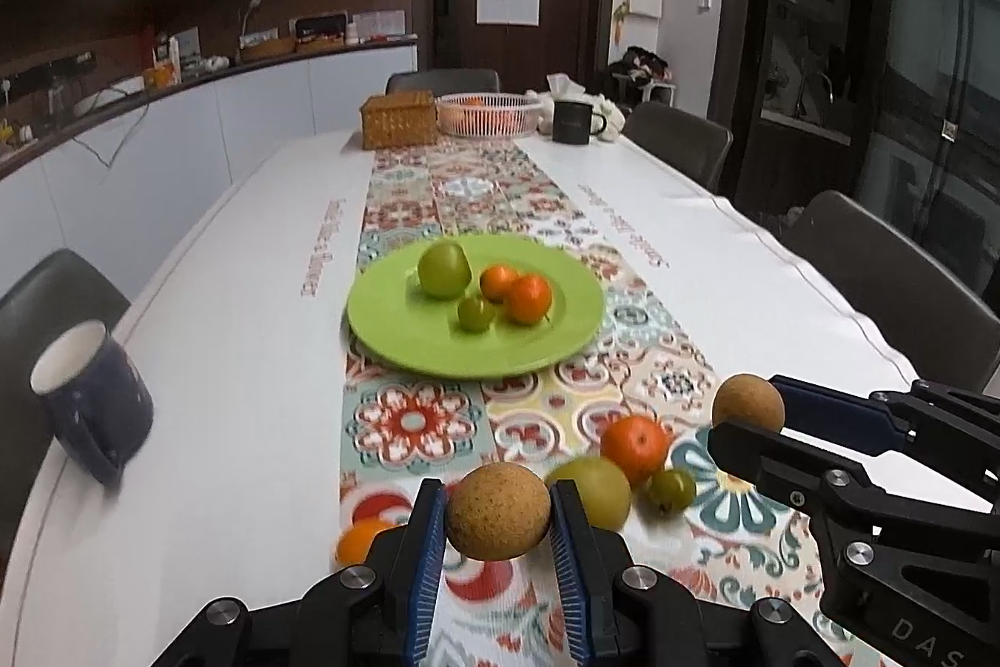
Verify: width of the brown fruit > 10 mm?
yep
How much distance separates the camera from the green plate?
Its depth is about 349 mm.
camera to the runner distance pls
300 mm or so.
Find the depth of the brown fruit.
Looks like 106 mm.
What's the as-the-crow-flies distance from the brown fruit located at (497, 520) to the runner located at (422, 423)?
200 mm
